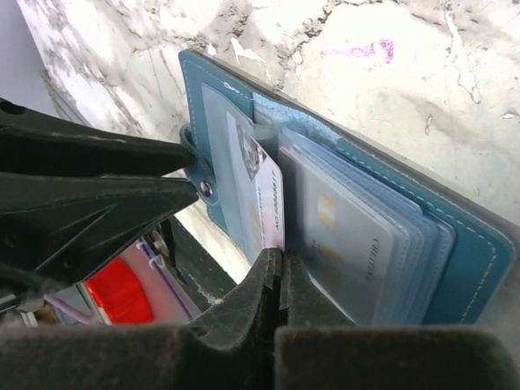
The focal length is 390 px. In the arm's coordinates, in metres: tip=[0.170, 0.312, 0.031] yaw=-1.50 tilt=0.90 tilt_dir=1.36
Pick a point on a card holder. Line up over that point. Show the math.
Card holder: pixel (484, 250)
Where the gripper would land: (320, 235)
Gap right in the picture ~ 0.064 m
Gap up in the picture ~ 0.043 m (measured in the arm's xy plane; from this camera angle, the point appears below the landing spot)
Picture right, in the arm's axes = (cos(yaw), sin(yaw)) = (cos(-1.50), sin(-1.50)) = (0.071, -0.997)
Picture up, in the arm's axes = (-sin(yaw), cos(yaw)) = (0.997, 0.071)
Move = gap right * picture right + gap up * picture up = 0.064 * (0.071, -0.997) + 0.043 * (0.997, 0.071) = (0.047, -0.061) m
Target = tip + move = (0.170, 0.312) + (0.047, -0.061) = (0.217, 0.251) m
Length of the move = sqrt(0.047**2 + (-0.061)**2) = 0.077 m
Lined up already (within 0.02 m)? 0.077 >= 0.02, so no
